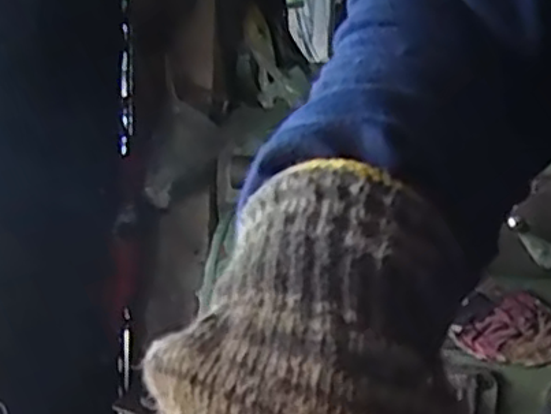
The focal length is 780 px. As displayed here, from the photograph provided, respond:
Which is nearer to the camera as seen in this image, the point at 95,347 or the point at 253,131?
the point at 253,131

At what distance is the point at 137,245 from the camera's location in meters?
2.076

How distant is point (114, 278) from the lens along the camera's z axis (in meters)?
2.104

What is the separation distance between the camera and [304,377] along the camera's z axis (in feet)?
0.584

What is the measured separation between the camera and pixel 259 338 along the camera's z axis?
0.189 metres

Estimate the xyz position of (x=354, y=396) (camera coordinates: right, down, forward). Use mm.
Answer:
(18, 43, 175)

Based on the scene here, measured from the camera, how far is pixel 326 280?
19.2 cm

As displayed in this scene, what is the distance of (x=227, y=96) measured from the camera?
6.802ft

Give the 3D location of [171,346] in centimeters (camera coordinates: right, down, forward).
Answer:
(-2.7, 3.6, 20.1)

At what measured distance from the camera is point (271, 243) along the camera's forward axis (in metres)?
0.207

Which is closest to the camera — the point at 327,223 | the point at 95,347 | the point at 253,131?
the point at 327,223

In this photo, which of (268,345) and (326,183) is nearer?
(268,345)

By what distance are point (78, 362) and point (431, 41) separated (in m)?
1.978

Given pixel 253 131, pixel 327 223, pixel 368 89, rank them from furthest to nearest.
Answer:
1. pixel 253 131
2. pixel 368 89
3. pixel 327 223

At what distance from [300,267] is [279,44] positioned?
2.145m

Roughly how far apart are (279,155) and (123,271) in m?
1.928

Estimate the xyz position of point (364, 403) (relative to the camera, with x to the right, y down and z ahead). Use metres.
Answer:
(0.020, 0.044, 0.175)

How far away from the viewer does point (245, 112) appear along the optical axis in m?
1.743

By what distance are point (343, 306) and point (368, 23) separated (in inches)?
5.70

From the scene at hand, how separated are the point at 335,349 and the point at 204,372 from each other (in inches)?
1.31

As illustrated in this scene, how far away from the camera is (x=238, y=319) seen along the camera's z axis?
0.197 meters

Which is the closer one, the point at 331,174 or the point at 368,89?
the point at 331,174

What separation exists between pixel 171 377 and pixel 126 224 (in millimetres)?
1832
